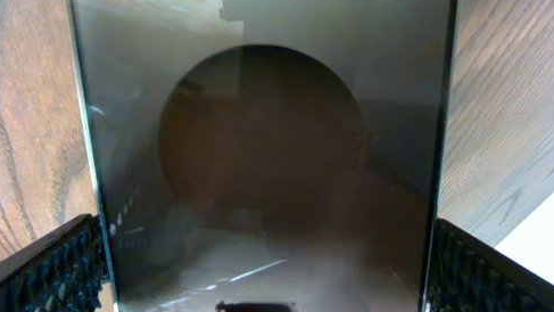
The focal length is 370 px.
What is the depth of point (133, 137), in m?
0.083
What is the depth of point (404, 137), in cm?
8.3
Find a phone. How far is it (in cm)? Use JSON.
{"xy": [263, 10], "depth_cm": 7.7}
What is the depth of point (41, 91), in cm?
16.5
